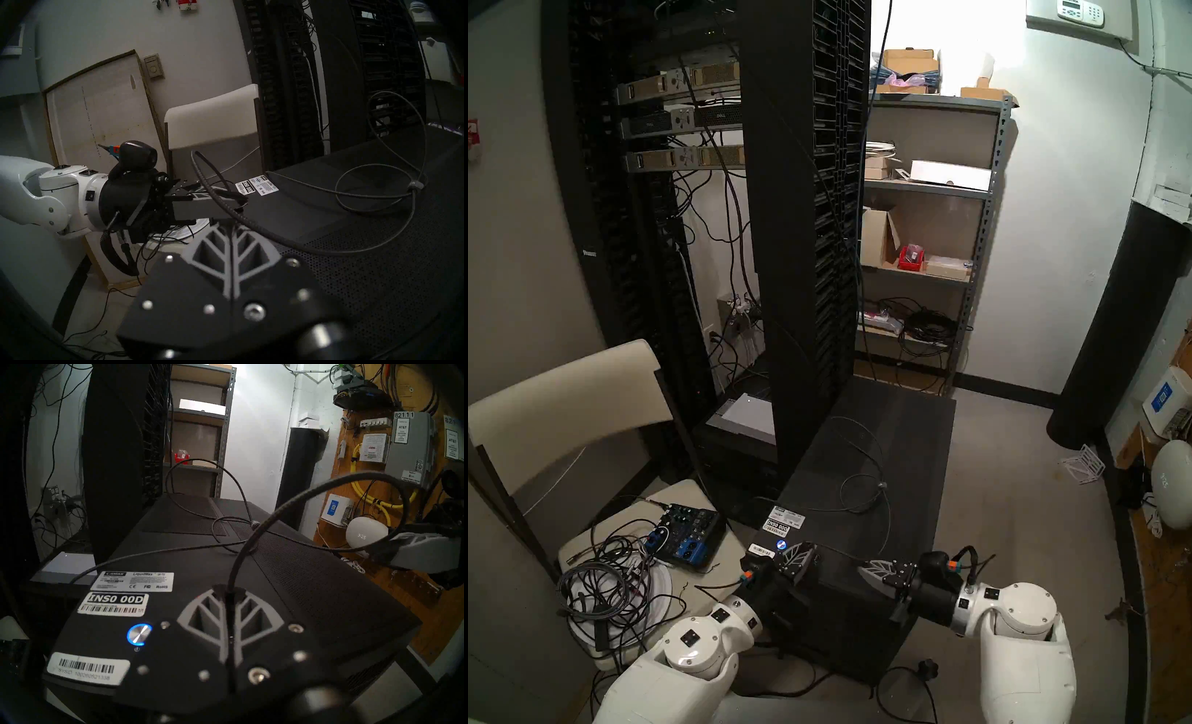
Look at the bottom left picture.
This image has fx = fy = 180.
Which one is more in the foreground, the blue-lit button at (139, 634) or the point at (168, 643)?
the point at (168, 643)
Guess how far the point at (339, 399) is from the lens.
roughly 912 mm
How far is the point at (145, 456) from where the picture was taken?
roughly 430 mm
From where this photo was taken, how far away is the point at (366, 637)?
roughly 126 mm
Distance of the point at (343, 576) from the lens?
roughly 220 mm
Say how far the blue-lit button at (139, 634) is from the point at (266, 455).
roughly 1818 mm
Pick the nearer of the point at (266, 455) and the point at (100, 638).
the point at (100, 638)
